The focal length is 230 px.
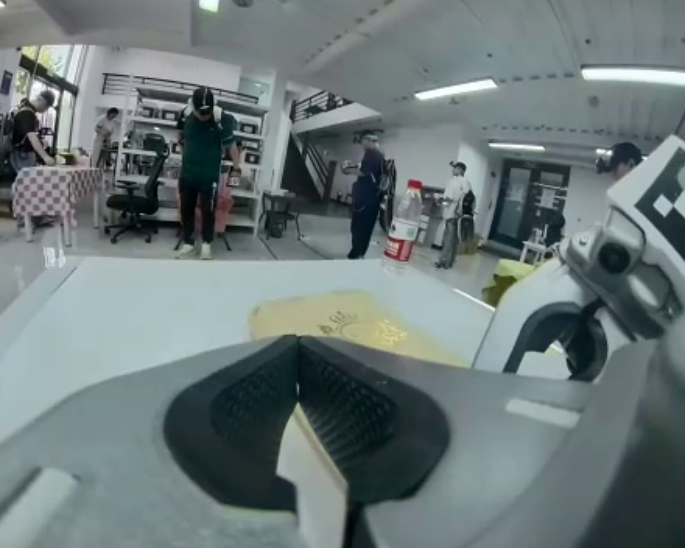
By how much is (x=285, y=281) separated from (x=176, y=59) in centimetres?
572.9

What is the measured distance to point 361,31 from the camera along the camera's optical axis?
1.819 m

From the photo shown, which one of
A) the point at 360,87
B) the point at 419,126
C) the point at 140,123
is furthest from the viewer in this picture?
the point at 419,126

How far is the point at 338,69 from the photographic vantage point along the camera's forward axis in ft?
9.007

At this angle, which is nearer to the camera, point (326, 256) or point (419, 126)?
point (326, 256)

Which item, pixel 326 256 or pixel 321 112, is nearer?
pixel 326 256

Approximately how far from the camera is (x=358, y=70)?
108.26 inches

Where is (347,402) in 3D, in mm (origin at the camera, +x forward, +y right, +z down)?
(84, 3, 47)

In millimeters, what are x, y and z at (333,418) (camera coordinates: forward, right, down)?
(92, -2, 58)

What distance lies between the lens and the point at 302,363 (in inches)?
4.17

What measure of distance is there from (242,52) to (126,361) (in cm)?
409.5

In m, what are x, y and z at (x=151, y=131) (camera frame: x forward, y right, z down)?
(2.021, -2.440, -1.772)

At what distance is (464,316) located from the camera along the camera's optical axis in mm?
459

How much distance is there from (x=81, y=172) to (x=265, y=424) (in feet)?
9.940

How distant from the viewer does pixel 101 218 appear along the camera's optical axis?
2.062 meters

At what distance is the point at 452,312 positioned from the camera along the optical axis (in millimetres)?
470

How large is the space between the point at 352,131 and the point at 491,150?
11.199 ft

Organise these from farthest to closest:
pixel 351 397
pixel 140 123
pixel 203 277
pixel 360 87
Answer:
pixel 360 87 > pixel 140 123 > pixel 203 277 > pixel 351 397

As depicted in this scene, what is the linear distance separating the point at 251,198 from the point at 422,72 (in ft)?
10.590

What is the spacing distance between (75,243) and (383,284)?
9.933 feet

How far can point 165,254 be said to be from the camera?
78.20 inches

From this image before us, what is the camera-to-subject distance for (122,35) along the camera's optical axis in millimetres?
1187

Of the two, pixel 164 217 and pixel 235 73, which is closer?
pixel 164 217
